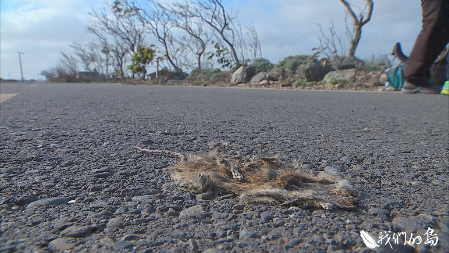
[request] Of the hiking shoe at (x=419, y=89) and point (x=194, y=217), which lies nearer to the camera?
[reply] Closer: point (x=194, y=217)
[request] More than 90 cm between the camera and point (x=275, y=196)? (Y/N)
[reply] N.
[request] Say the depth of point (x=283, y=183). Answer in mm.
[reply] 759 mm.
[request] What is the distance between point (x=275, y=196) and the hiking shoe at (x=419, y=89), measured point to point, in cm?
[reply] approx 256.5 cm
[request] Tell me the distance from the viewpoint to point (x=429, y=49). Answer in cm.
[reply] Its depth is about 233.1 cm.
